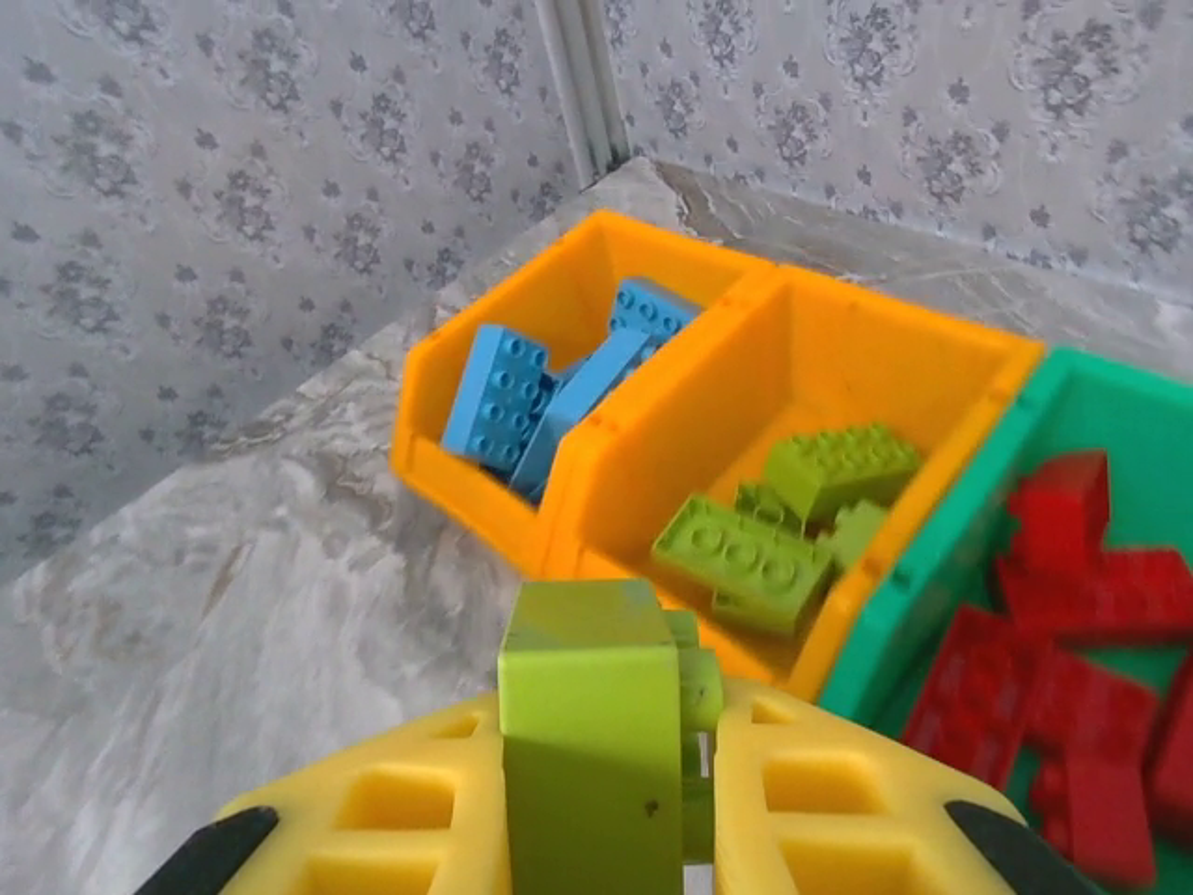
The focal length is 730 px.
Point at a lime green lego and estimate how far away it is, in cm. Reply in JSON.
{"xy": [830, 470], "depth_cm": 29.6}
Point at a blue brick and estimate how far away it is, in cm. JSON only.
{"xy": [491, 424], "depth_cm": 34.5}
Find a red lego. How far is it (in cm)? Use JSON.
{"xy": [972, 713], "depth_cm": 24.2}
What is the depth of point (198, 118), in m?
0.45
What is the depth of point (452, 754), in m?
0.07
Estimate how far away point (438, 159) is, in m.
0.57
